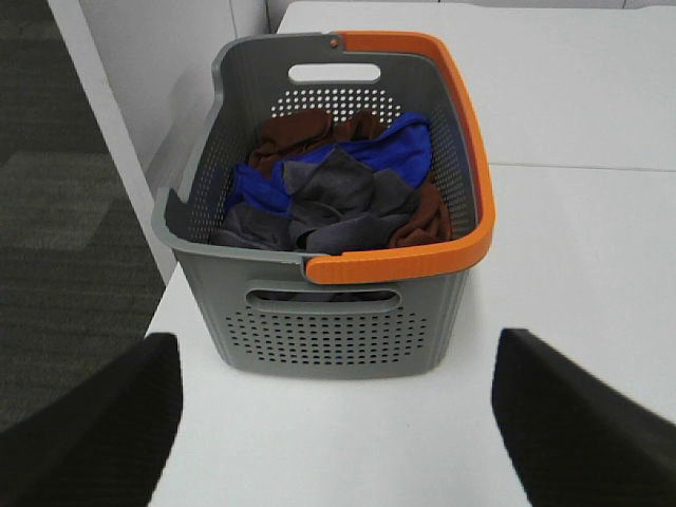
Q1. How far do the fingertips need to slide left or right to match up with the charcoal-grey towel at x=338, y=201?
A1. Right: 0.009 meters

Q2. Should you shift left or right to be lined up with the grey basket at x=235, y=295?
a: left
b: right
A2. a

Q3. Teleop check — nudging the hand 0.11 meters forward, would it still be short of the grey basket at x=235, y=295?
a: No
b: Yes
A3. b

